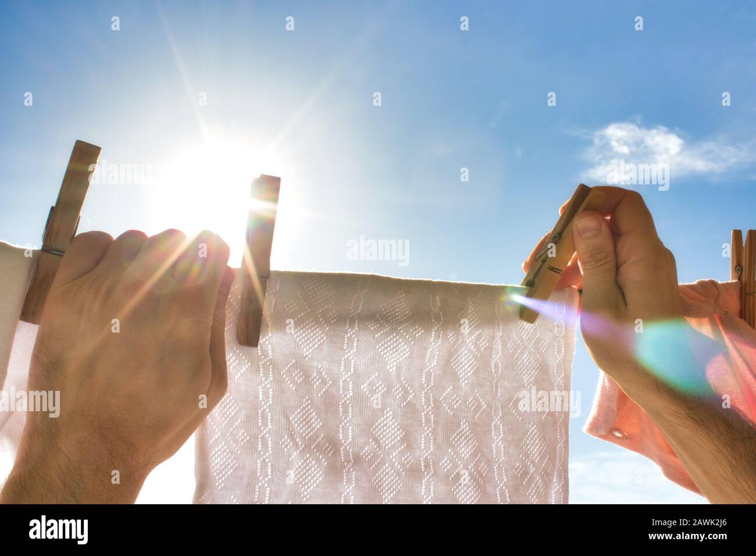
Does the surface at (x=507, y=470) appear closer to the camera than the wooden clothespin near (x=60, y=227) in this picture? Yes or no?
no
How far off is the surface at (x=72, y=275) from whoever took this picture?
About 26.8 cm from the camera.
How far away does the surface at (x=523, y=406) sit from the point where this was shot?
29.3 cm or so.
